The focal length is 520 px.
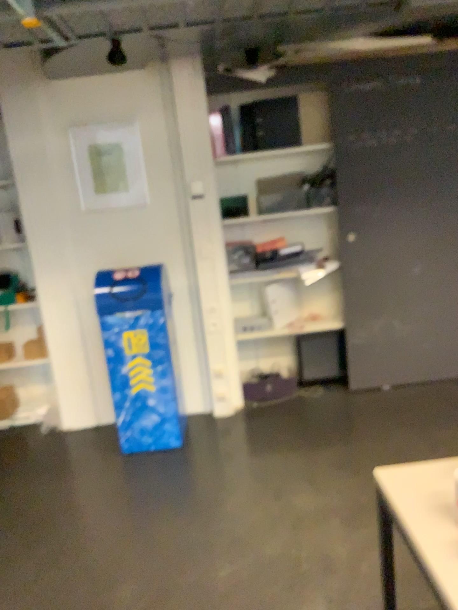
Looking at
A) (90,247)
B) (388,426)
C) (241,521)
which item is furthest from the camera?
(90,247)

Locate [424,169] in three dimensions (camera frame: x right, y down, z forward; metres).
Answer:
(1.23, -0.85, 3.29)

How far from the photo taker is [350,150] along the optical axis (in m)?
3.25

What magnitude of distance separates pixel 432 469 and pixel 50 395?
121 inches

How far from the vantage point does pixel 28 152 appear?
312 centimetres

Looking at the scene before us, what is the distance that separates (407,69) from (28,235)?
2546 millimetres

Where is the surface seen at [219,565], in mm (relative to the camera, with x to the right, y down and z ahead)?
(-42, 1042, 2066)

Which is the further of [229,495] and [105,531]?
[229,495]

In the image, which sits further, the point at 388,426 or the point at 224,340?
the point at 224,340

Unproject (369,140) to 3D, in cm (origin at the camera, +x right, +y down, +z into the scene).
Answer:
(87, -102, 324)

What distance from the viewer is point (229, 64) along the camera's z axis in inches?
126

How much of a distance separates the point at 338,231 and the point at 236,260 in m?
0.69

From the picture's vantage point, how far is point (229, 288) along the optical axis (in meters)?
3.57

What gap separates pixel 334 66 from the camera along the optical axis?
3139mm

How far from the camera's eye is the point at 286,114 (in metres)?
3.30

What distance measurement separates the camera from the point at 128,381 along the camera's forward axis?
2.93 meters

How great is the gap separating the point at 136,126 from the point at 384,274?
6.00ft

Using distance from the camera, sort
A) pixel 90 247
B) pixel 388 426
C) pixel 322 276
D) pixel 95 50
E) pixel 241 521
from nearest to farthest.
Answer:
pixel 241 521
pixel 95 50
pixel 388 426
pixel 90 247
pixel 322 276

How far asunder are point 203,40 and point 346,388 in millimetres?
2418

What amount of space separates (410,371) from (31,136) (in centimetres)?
287

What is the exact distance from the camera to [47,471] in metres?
2.94

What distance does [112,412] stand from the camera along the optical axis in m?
3.46

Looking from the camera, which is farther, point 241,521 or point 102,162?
point 102,162
